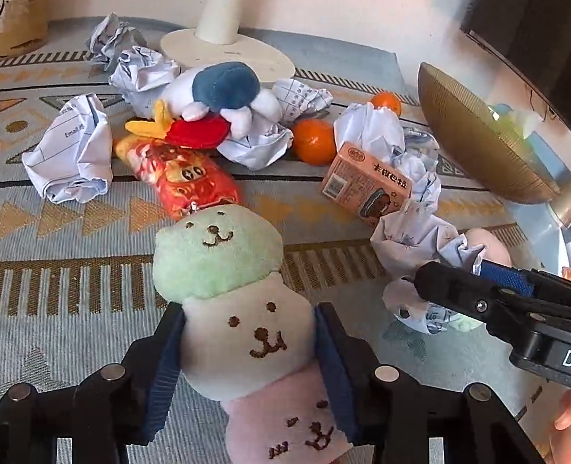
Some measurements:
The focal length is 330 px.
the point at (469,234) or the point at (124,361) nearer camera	point at (124,361)
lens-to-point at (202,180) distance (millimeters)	168
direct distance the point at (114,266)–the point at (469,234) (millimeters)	255
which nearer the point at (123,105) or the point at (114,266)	point at (114,266)
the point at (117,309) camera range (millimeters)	132
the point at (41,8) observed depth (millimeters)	218
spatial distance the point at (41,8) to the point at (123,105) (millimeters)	194
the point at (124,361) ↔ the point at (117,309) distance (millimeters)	62
